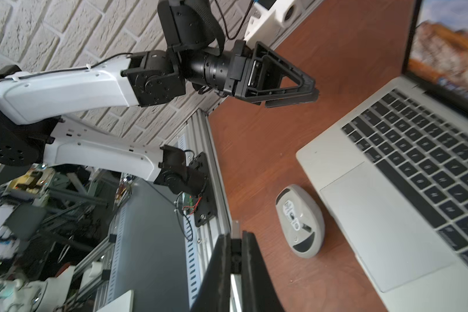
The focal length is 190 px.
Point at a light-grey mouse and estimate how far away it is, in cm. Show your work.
Location: (299, 213)
Edges: (281, 227), (322, 214)
Apparent size = √((322 - 281)² + (227 - 214)²) = 43 px
Physical size ≈ 6.6 cm
Depth = focal length × physical size / apparent size = 190 × 6.6 / 43 = 29.2 cm
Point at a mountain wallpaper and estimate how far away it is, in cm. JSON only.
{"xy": [467, 50], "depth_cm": 21.1}
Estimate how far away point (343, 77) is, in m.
0.40
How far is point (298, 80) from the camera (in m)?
0.26
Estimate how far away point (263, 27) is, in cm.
27.4
